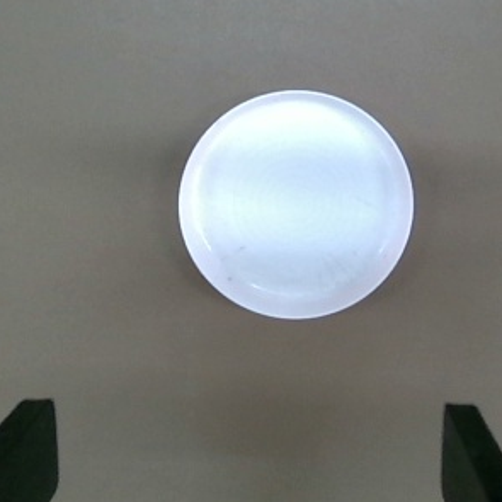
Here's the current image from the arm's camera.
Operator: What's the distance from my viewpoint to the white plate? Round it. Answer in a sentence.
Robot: The white plate lies at roughly 0.53 metres from the camera.
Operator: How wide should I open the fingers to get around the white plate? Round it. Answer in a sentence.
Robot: The physical width of the white plate comes out to 0.18 metres.
